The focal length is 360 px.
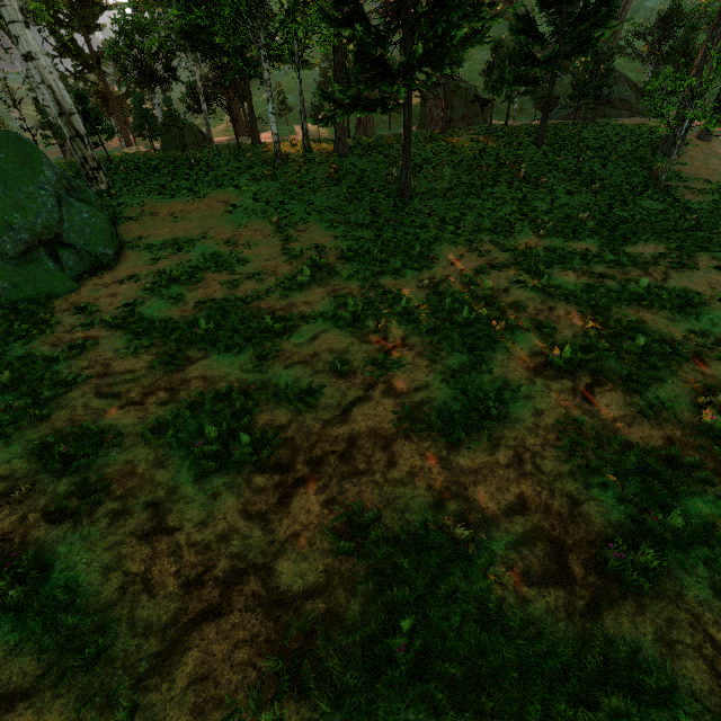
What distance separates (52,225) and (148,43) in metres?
24.2

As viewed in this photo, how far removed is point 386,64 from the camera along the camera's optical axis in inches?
472

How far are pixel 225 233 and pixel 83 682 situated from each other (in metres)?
15.1

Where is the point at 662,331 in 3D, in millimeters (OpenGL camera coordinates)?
(7302, 694, -8703)

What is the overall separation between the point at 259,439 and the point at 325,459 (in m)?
1.28

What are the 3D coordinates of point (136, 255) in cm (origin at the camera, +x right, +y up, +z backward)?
(-894, 421, -1441)

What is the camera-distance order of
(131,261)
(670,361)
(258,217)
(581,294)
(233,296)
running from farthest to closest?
(258,217)
(131,261)
(233,296)
(581,294)
(670,361)

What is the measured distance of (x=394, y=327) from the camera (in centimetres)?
976

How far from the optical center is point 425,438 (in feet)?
21.4

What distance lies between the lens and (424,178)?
65.0 feet

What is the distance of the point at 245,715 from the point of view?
3676mm

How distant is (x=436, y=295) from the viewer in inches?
438

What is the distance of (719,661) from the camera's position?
3.77 m

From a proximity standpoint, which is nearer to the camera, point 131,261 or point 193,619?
point 193,619

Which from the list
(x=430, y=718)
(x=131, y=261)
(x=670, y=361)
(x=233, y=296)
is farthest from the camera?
(x=131, y=261)

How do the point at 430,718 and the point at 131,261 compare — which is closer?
the point at 430,718

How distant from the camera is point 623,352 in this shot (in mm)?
8023

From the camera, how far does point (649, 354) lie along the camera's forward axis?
26.2 ft

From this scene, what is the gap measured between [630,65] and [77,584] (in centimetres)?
6350

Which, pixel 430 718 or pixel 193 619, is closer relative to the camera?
pixel 430 718

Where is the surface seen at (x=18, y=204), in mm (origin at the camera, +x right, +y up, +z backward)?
(-11989, 5471, -12641)

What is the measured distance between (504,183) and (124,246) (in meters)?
17.9

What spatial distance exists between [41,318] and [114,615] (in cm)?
1026
